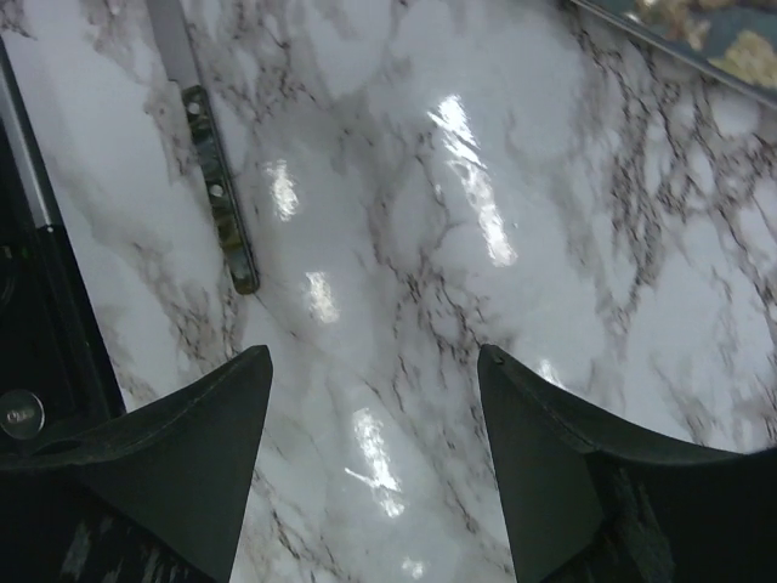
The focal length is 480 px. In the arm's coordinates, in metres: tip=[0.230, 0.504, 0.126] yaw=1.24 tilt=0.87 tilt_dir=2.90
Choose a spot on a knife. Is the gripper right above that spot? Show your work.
Knife: pixel (168, 23)
Going straight down, the gripper lands at: (401, 330)
Gap right in the picture ~ -0.130 m
Gap up in the picture ~ 0.171 m
Picture right, in the arm's axes = (cos(yaw), sin(yaw)) = (cos(1.24), sin(1.24)) = (0.325, 0.946)
Picture up, in the arm's axes = (-sin(yaw), cos(yaw)) = (-0.946, 0.325)
Move = gap right * picture right + gap up * picture up = -0.130 * (0.325, 0.946) + 0.171 * (-0.946, 0.325) = (-0.204, -0.067) m
Target = tip + move = (0.230, 0.504) + (-0.204, -0.067) = (0.026, 0.437) m
Length of the move = sqrt((-0.204)**2 + (-0.067)**2) = 0.215 m
Lined up (within 0.02 m)? 0.215 >= 0.02, so no
